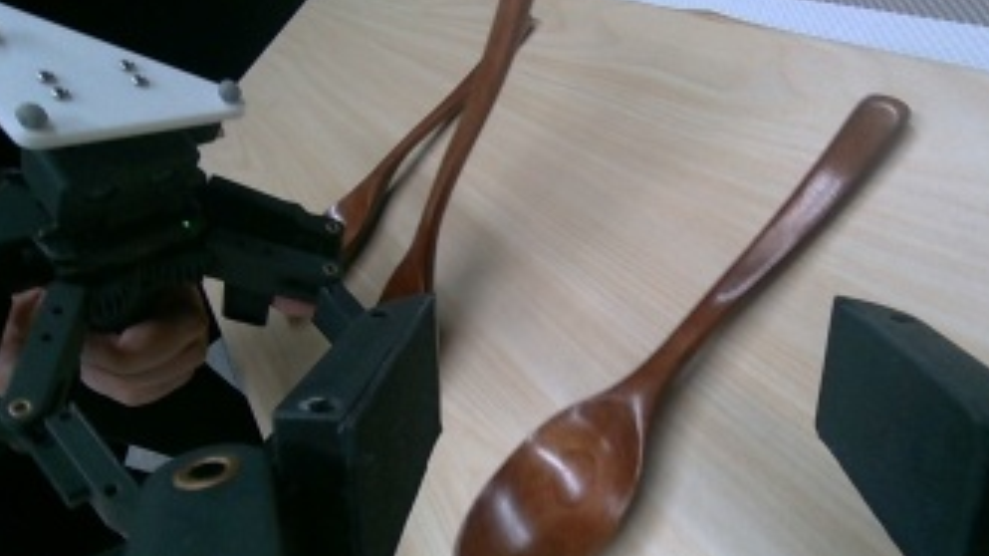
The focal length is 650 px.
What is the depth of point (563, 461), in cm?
18.5
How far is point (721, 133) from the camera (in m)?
0.225
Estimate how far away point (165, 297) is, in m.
0.256
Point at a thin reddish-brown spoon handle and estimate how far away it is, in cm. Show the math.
Pixel: (873, 127)
Endpoints: (645, 395), (898, 100)
Apparent span = √((898 - 645)² + (395 - 100)²) = 389 px
True span ≈ 11.0 cm
Depth = focal length · true span / apparent span = 650 · 11.0 / 389 = 18.4 cm
